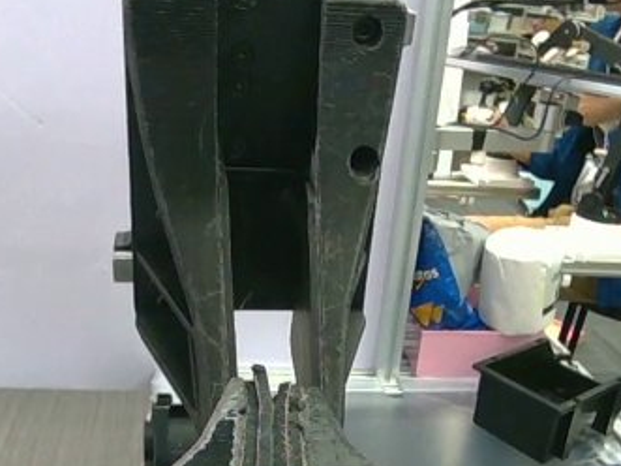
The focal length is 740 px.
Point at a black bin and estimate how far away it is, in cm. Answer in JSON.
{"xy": [539, 403], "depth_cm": 78.6}
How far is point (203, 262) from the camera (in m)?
0.179
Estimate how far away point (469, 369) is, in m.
0.966
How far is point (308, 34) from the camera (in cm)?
19.1
